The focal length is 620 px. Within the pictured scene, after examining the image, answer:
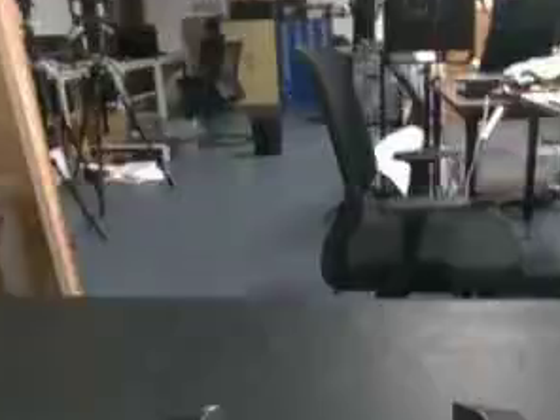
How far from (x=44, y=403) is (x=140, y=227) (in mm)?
3371

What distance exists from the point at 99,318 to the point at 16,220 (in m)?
0.788

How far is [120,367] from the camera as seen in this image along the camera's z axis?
0.501 meters

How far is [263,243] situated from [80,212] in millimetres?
1464

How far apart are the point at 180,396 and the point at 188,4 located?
23.147 feet

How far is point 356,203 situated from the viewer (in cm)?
161.8

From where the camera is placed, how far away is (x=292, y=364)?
485 millimetres

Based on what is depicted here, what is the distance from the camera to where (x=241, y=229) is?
3.603 metres

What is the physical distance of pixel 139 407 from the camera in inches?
17.44

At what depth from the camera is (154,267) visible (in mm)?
3122

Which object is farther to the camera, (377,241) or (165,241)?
(165,241)

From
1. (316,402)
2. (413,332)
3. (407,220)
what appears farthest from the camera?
(407,220)

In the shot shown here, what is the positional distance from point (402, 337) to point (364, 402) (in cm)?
10.3

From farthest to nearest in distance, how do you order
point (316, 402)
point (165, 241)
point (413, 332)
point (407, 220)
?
point (165, 241)
point (407, 220)
point (413, 332)
point (316, 402)

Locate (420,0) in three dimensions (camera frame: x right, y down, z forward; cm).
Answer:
(51.3, -75.0, 228.1)

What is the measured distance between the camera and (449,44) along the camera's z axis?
7.427 feet

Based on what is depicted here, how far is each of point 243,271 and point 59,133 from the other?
2226mm

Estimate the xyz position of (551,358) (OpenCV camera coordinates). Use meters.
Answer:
(0.211, 0.115, 0.459)

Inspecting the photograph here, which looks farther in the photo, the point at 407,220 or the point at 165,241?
the point at 165,241

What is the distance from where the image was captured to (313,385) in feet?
1.481

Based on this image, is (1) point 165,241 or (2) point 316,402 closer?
(2) point 316,402

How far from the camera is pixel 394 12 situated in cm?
233.9

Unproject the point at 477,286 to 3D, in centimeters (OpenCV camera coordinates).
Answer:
(51.1, 19.8, 155.8)
